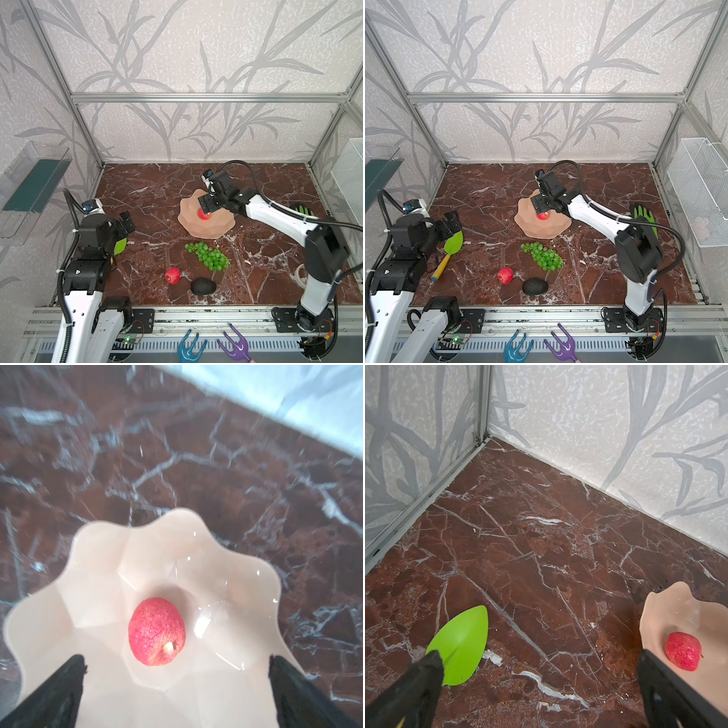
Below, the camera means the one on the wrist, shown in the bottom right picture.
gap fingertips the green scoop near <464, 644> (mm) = 240
